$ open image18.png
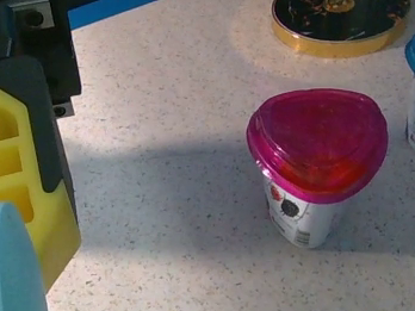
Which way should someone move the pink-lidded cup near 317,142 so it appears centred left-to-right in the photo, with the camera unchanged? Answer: left
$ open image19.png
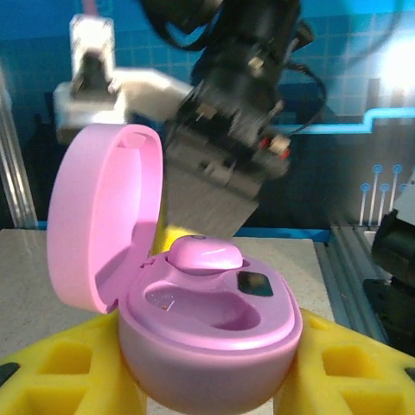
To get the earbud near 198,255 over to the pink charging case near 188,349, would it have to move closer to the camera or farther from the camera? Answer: closer
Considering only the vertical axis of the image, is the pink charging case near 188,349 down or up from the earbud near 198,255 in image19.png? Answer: down
